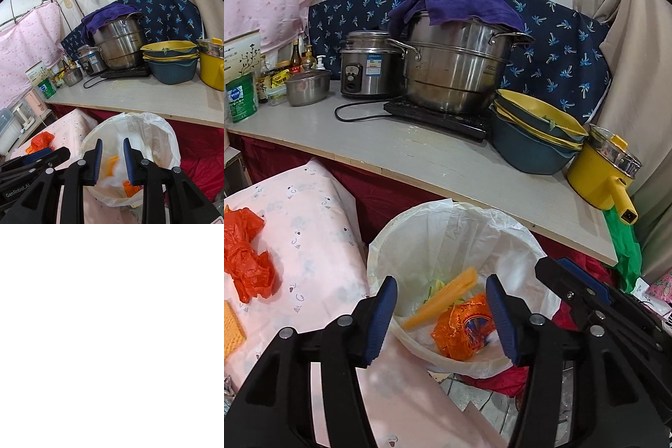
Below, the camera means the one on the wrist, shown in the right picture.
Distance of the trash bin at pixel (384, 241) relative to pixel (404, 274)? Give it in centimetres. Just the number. 12.6
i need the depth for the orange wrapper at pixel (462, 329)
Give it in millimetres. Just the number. 309
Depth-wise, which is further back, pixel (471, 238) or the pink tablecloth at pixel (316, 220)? pixel (471, 238)
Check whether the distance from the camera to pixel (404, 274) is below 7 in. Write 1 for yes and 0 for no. 0
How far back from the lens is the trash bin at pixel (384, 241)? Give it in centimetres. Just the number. 26.8
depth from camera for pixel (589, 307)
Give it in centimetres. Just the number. 8.8
